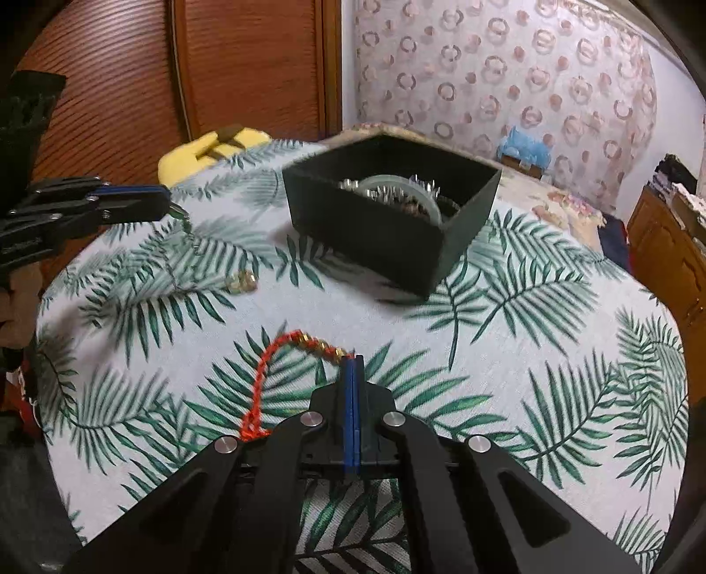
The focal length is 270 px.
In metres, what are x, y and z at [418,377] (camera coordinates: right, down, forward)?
(0.035, 0.041, 0.135)

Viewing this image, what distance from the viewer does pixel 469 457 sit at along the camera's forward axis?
6.3 centimetres

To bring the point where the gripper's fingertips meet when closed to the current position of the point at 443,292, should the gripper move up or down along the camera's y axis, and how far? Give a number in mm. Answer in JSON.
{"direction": "up", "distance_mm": 40}

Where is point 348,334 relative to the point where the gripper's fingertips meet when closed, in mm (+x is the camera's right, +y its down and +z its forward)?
(-3, -16, 25)

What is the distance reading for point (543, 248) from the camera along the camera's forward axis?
20.6 cm

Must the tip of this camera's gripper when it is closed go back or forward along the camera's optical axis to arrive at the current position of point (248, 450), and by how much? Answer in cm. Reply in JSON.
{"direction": "back", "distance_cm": 6.0}

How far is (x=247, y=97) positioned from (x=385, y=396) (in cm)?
112.2

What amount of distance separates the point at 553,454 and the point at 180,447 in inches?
7.84

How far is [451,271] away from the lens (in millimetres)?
185

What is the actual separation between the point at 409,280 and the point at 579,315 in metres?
0.142

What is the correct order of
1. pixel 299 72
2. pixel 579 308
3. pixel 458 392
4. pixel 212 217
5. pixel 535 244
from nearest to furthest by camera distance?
pixel 458 392
pixel 579 308
pixel 535 244
pixel 212 217
pixel 299 72

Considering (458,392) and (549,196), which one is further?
(549,196)

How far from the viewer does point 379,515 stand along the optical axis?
0.090 m

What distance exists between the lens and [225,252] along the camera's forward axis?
0.674ft

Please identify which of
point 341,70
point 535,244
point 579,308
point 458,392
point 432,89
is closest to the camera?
point 458,392

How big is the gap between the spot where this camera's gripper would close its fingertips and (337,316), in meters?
0.043

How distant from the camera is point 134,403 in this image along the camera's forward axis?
0.119 m

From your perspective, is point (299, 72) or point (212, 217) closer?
point (212, 217)

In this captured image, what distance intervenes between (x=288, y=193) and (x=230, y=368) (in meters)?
0.133

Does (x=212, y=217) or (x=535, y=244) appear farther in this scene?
(x=212, y=217)

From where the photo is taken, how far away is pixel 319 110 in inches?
43.96

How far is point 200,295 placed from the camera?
17.5 cm

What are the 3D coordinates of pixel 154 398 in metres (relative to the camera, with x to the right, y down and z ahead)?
(-0.118, 0.060, 0.123)

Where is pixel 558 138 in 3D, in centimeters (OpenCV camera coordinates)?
(142.2, -109.5, 121.3)

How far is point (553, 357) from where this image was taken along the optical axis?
13.6 centimetres

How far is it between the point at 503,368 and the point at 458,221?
0.285 ft

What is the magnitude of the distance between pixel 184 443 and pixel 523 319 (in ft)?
0.713
